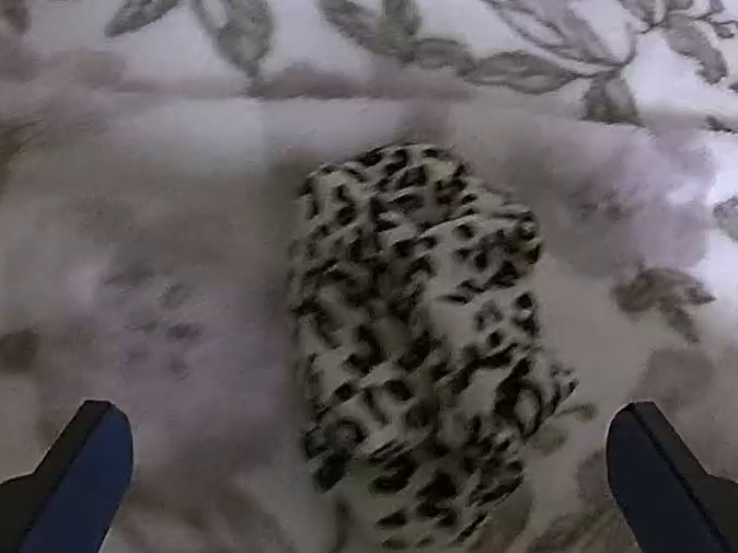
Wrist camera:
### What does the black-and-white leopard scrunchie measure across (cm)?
4.7

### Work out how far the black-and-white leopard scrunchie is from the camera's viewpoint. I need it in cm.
11.9

